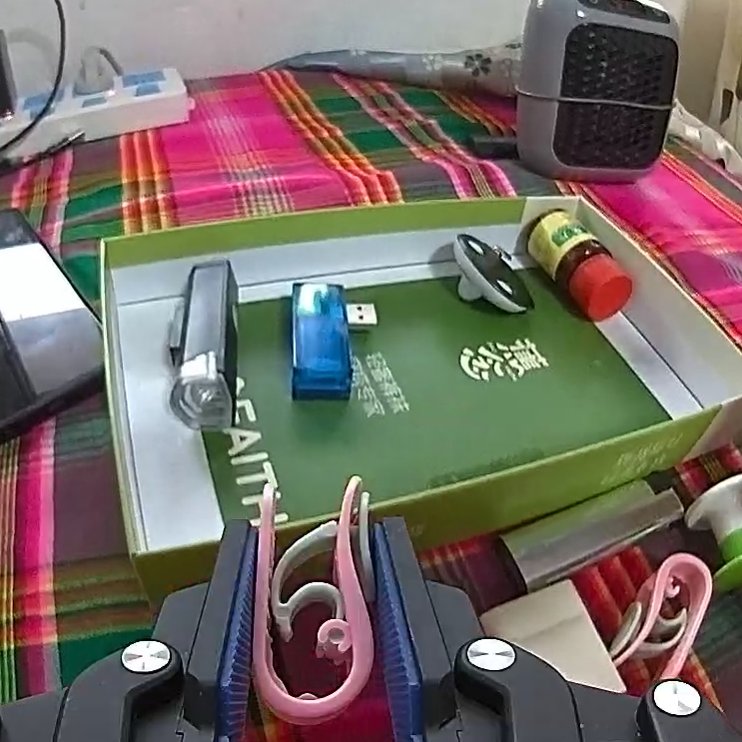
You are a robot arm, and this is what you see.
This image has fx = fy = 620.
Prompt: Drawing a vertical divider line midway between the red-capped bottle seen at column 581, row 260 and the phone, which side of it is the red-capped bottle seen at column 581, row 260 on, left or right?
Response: right

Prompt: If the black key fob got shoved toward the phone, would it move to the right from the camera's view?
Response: no

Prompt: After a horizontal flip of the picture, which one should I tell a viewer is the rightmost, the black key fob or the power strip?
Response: the power strip

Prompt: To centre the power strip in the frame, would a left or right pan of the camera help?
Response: left

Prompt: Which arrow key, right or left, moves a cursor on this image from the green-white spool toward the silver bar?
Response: left

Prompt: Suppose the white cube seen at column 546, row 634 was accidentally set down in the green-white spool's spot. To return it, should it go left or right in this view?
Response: left

